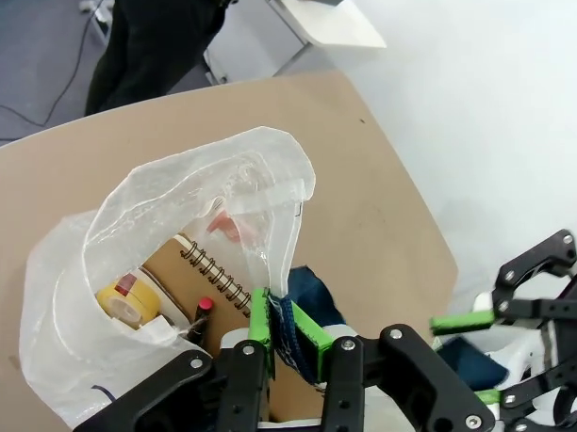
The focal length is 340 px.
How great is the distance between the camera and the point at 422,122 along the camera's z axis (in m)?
1.27

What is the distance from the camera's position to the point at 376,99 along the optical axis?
1.36 metres

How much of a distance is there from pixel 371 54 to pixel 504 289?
4.406 feet

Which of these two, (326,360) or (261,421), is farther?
(326,360)

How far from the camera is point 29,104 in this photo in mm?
1056

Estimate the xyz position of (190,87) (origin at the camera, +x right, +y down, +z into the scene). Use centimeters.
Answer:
(-52.9, -69.9, 171.4)

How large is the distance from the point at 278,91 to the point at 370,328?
1.415 ft

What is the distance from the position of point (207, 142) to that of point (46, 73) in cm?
130.2

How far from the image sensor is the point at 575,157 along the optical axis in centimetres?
90.5

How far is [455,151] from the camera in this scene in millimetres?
1220

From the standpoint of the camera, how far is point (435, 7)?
105.2 centimetres

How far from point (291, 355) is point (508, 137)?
1.29 m

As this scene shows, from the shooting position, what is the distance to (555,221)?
3.338 feet

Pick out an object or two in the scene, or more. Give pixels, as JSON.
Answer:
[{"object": "yellow tape roll", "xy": [128, 303]}, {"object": "brown spiral notebook", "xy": [181, 289]}]

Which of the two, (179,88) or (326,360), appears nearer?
(326,360)

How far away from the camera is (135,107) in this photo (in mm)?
376

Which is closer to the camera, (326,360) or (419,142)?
(326,360)

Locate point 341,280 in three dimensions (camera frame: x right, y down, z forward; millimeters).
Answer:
(81, 99, 509)
